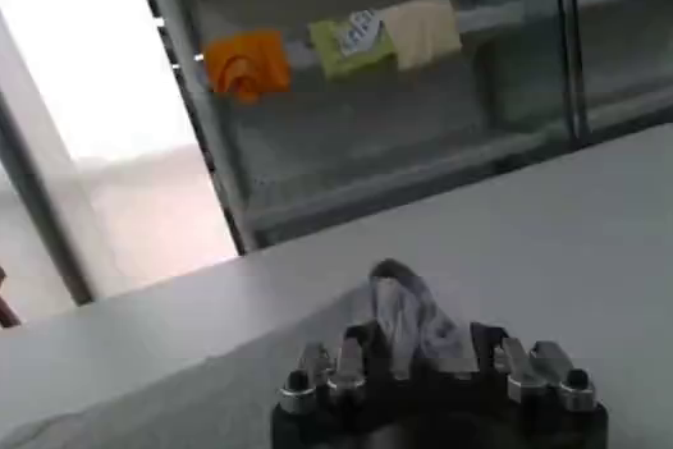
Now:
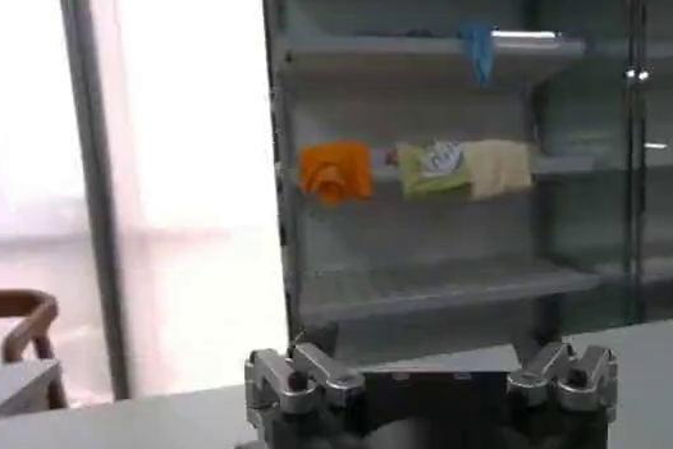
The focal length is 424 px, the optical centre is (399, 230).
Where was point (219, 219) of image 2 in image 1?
[149, 148]
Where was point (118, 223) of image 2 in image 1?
[40, 172]
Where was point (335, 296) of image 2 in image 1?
[281, 199]
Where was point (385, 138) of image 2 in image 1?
[304, 25]
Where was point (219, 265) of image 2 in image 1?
[163, 196]
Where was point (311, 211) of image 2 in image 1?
[242, 120]
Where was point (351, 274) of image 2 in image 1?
[298, 178]
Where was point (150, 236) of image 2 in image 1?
[80, 179]
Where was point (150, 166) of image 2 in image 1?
[54, 103]
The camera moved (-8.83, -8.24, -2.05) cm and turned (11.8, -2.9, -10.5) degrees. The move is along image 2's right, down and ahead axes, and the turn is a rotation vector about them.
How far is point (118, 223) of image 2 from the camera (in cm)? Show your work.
In image 1: (40, 172)
Lens distortion: small
With the camera's turn undone = (40, 172) rotated by (-11.8, 2.9, 10.5) degrees = (90, 201)
Disparity in x = 90 − 118 = -28 px
Pixels from centre = 90 − 399 = -309 px
Depth = (focal length × move right − pixels from centre × move ahead) / disparity = (424 × (-8.83) − (-309) × (-2.05)) / (-28) = (-3743.92 − 633.45) / (-28) = -4377.37 / (-28) = 156.3 cm
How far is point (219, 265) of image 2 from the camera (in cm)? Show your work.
In image 1: (163, 196)
Lens distortion: small
With the camera's turn undone = (163, 196) rotated by (-11.8, 2.9, 10.5) degrees = (193, 244)
Disparity in x = 193 − 219 = -26 px
Pixels from centre = 193 − 399 = -206 px
Depth = (focal length × move right − pixels from centre × move ahead) / disparity = (424 × (-8.83) − (-206) × (-2.05)) / (-26) = (-3743.92 − 422.3) / (-26) = -4166.22 / (-26) = 160.2 cm
